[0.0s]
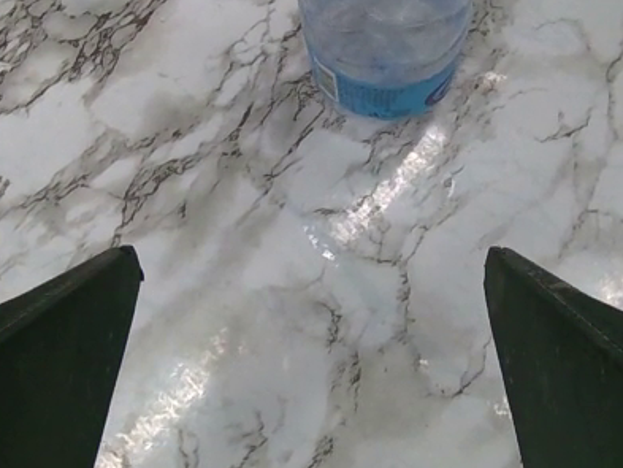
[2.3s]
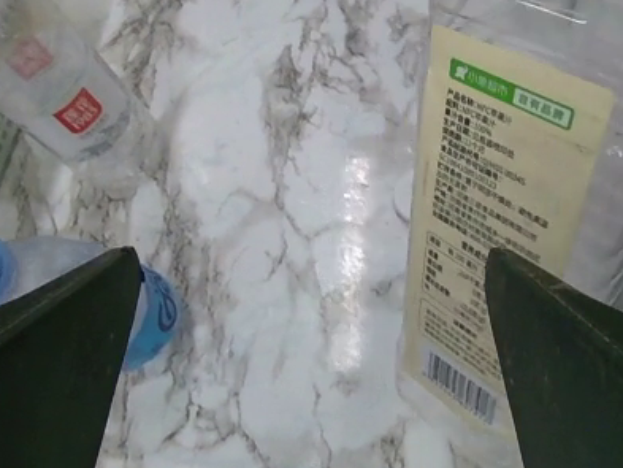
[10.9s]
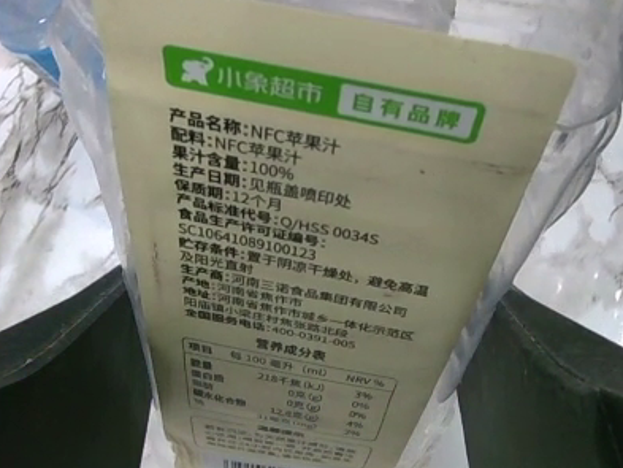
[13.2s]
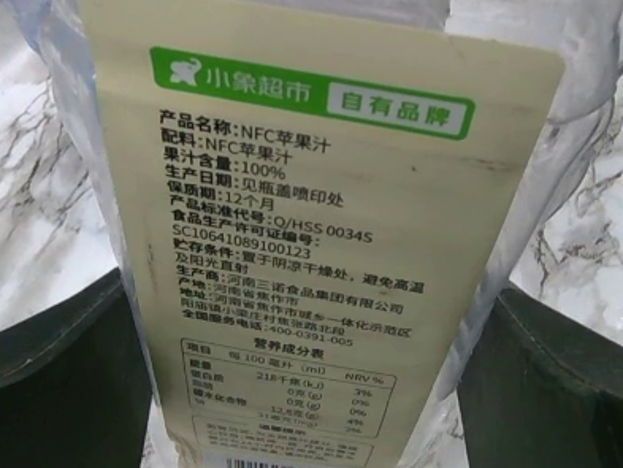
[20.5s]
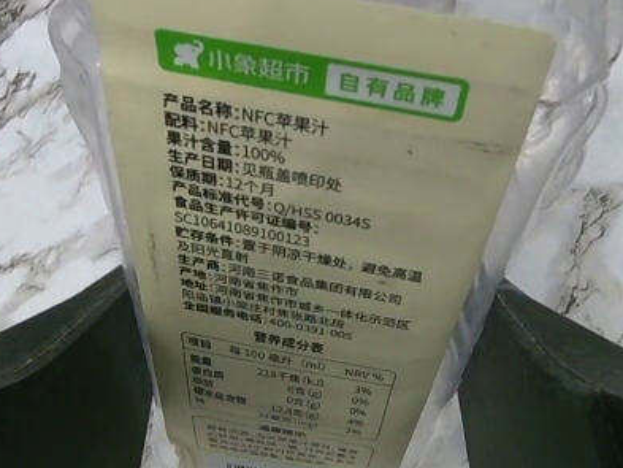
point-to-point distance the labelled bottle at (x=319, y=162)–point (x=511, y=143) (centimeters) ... 2.2
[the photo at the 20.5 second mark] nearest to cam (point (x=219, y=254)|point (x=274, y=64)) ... point (x=274, y=64)
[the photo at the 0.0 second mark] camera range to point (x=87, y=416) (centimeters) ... 12.6
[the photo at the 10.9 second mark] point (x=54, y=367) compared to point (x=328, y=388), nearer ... point (x=54, y=367)
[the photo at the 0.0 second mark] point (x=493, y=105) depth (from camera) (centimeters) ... 29.2
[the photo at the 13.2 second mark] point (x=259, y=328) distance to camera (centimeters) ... 10.2
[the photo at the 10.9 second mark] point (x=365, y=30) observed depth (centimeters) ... 6.1
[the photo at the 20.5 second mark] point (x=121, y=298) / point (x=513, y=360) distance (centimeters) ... 6.8
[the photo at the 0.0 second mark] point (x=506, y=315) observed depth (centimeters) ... 13.5
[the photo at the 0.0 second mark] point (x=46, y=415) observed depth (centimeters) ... 10.9
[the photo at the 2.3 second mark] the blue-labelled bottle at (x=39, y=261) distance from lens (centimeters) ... 28.2
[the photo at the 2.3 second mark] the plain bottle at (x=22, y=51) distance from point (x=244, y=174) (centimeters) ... 16.5
